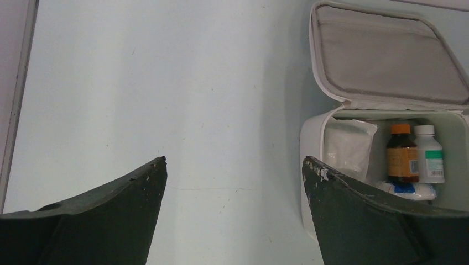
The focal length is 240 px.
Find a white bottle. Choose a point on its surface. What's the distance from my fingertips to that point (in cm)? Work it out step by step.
Where the fingertips would meet: pixel (233, 163), depth ≈ 14.9 cm
White bottle: pixel (428, 146), depth ≈ 40.3 cm
Ahead = object depth - fingertip depth = 40.3 - 14.9 = 25.4 cm
Right of the fingertips ≈ 33.1 cm
Down from the fingertips ≈ 0.5 cm
Total distance = √(ahead² + right² + down²) = √(25.4² + 33.1² + 0.5²) = 41.7 cm
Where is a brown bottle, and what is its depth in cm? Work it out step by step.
Location: (402, 153)
Opposite edges: (401, 124), (403, 182)
Apparent size = √((403 - 401)² + (182 - 124)²) = 58 px
Physical size ≈ 9.9 cm
Depth = focal length × physical size / apparent size = 240 × 9.9 / 58 = 41.0 cm
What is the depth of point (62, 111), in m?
0.396
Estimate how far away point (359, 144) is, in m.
0.395
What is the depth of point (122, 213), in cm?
9.2
